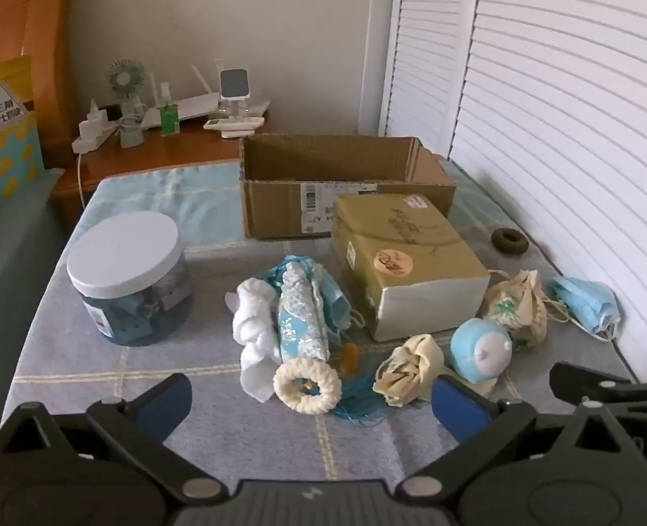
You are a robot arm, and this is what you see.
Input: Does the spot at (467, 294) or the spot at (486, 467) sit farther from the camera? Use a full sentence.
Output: Comparing the spot at (486, 467) and the spot at (467, 294), the more distant object is the spot at (467, 294).
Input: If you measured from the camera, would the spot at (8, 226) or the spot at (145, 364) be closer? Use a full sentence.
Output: Comparing the spot at (8, 226) with the spot at (145, 364), the nearer to the camera is the spot at (145, 364).
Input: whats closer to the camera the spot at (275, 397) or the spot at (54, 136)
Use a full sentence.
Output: Of the spot at (275, 397) and the spot at (54, 136), the shallower in depth is the spot at (275, 397).
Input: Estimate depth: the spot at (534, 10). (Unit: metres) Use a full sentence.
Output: The estimated depth of the spot at (534, 10) from the camera is 0.348 meters.
